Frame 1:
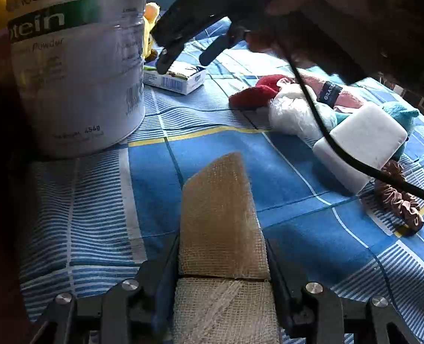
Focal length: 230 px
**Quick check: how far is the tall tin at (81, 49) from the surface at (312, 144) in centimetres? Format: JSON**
{"answer_cm": 21.3}

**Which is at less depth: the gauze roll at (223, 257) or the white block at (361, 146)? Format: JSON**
{"answer": "gauze roll"}

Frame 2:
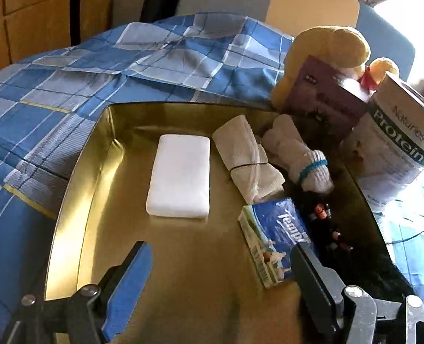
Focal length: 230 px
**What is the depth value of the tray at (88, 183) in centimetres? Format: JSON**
{"answer_cm": 20.1}

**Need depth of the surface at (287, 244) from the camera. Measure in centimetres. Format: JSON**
{"answer_cm": 17.4}

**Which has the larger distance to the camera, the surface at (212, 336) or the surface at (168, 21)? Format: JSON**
{"answer": "surface at (168, 21)"}

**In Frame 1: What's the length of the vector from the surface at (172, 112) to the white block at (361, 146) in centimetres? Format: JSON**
{"answer_cm": 18.2}

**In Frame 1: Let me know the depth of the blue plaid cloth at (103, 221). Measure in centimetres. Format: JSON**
{"answer_cm": 12.3}

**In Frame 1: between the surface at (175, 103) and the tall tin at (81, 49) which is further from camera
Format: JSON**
{"answer": "surface at (175, 103)"}

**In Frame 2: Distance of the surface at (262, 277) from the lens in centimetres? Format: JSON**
{"answer_cm": 17.5}

